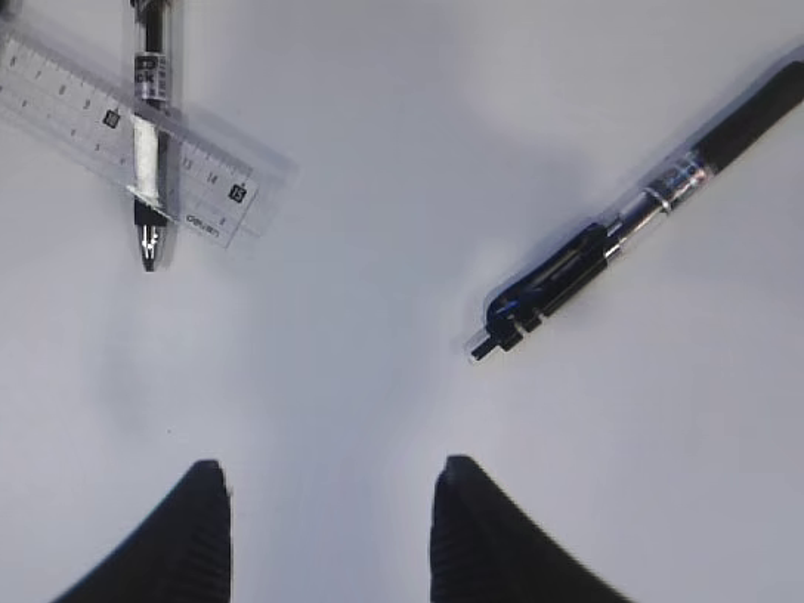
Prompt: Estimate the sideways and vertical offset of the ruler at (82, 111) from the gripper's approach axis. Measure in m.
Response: It's 0.08 m left and 0.04 m up in the gripper's frame.

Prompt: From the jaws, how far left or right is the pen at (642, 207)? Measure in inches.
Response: Probably 4 in right.

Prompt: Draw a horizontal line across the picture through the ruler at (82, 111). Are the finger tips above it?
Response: No.

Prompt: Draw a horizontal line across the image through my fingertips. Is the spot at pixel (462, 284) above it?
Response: Yes.

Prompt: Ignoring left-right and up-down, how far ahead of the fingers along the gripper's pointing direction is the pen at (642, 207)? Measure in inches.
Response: 5 in from the fingertips.

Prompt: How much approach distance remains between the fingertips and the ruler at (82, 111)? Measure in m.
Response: I'd say 0.16 m.

